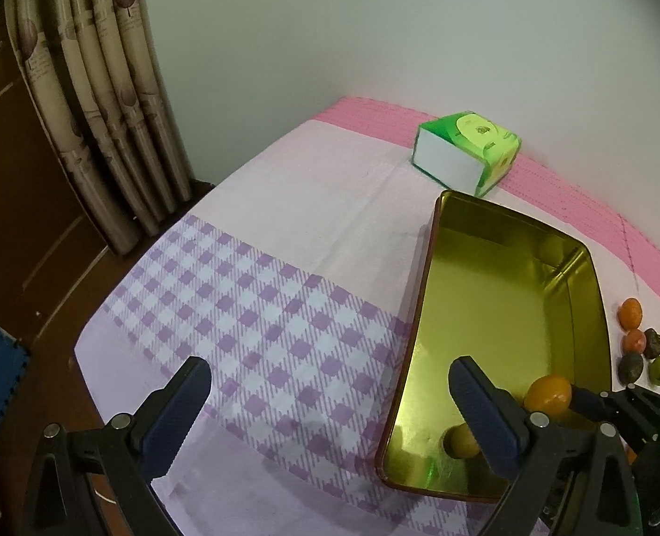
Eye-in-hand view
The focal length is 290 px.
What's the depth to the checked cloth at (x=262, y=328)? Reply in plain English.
It's roughly 21.3 cm from the lens.
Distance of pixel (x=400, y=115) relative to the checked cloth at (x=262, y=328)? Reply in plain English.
It comes to 41.3 cm.
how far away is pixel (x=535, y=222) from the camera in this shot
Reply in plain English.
22.4 cm from the camera.
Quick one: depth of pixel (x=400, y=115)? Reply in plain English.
Estimated at 43.4 cm.
